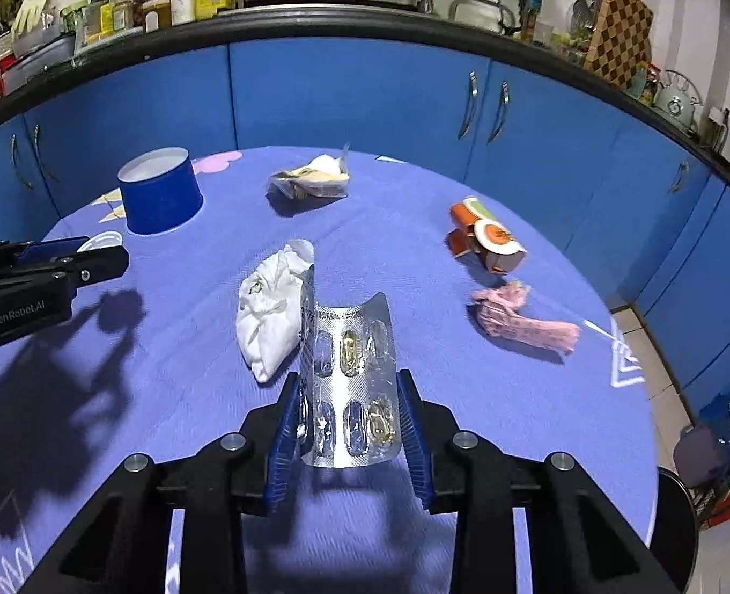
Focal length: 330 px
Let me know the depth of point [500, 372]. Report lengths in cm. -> 18.6 cm
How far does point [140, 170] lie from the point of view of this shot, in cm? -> 22.1 cm
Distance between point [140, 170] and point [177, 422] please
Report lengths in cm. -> 21.5 cm
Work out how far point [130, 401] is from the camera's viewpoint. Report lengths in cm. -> 14.4 cm
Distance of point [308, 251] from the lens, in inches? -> 7.7 in
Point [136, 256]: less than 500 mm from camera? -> yes
